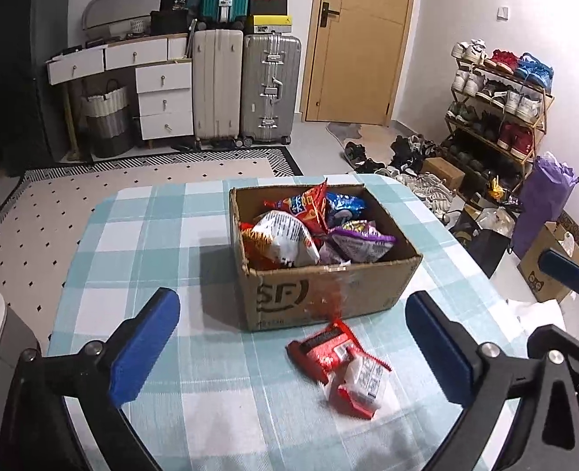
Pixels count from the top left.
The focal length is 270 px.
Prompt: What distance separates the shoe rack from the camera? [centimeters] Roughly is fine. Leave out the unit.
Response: 102

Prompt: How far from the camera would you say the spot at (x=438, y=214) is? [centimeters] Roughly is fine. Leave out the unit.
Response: 126

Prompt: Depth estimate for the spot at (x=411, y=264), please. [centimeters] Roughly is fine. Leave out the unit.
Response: 28

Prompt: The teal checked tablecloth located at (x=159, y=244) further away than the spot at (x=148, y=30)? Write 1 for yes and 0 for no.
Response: 0

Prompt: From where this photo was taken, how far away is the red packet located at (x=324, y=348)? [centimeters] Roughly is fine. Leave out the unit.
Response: 27

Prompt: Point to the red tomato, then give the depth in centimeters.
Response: red tomato not visible

